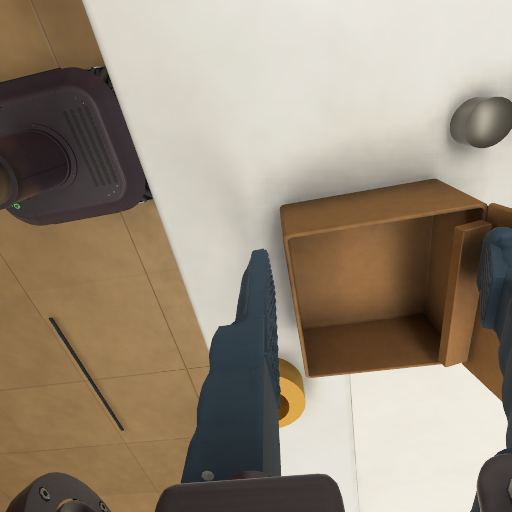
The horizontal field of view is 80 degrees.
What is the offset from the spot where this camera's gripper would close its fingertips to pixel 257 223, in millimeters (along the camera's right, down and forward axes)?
(-10, -37, 45)

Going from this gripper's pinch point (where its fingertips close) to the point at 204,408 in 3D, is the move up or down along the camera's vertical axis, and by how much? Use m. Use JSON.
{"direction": "down", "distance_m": 0.039}

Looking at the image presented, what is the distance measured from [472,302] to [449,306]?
0.014 meters

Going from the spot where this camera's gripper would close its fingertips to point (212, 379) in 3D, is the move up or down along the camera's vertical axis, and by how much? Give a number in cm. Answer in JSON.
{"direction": "down", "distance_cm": 3.4}

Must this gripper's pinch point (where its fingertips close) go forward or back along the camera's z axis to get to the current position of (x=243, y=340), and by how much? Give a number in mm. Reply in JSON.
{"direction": "back", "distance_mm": 82}

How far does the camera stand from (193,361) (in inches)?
62.62

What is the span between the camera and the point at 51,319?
57.78 inches

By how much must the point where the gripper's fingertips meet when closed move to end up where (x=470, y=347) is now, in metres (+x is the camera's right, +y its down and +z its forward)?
(0.143, 0.055, 0.014)

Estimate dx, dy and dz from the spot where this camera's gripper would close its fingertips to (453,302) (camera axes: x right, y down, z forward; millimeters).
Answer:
(116, 20, -9)

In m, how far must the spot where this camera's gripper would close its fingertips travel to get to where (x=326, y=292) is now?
0.092

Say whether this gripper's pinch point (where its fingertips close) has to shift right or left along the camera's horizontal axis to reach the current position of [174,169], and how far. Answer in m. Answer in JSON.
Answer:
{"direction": "left", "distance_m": 0.073}

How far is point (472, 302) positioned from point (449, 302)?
14mm

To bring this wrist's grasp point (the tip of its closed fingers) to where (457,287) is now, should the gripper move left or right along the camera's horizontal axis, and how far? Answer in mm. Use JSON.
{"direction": "right", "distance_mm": 114}

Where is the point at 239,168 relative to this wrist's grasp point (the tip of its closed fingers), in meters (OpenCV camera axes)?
(-0.023, -0.076, 0.025)

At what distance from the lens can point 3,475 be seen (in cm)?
219.8

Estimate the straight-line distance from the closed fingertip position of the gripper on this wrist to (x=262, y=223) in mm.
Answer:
58

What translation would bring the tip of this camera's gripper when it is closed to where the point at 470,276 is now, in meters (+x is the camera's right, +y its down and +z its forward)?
(0.121, 0.003, -0.017)

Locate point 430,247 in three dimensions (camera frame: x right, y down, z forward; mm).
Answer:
(143, -7, 249)

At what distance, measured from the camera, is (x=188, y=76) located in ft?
0.659

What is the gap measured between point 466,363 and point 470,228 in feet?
0.378
